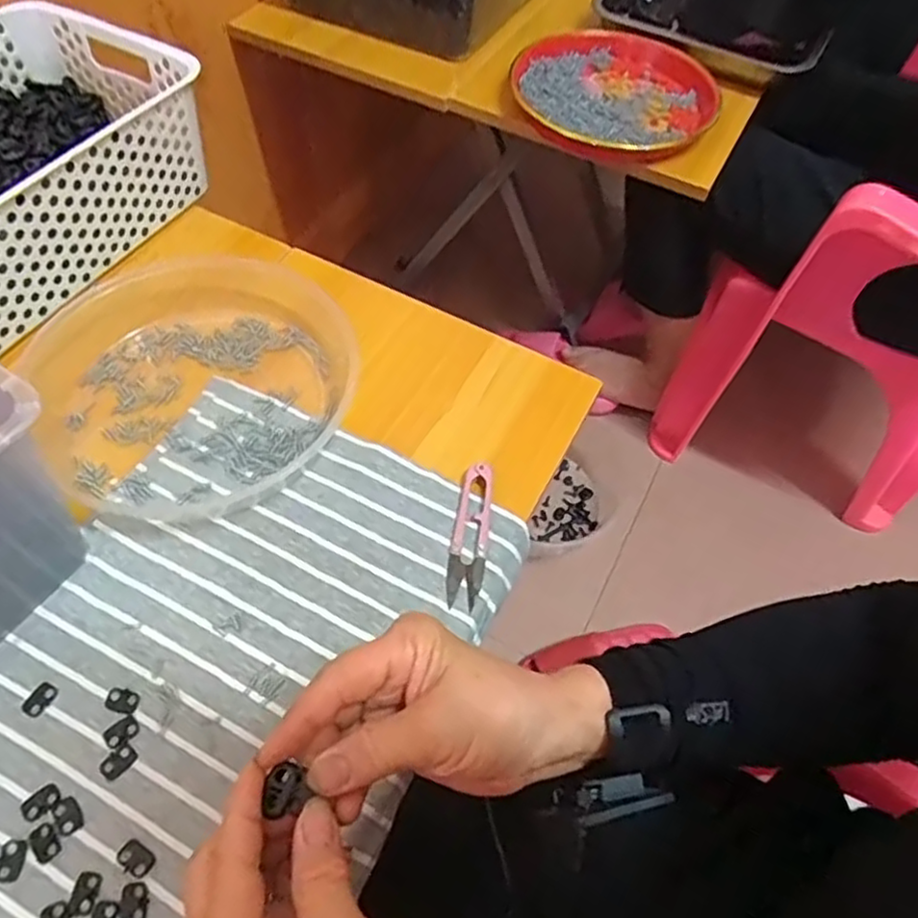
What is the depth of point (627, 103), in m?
0.73
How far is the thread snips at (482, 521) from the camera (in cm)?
45.6
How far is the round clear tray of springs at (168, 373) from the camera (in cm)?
51.0
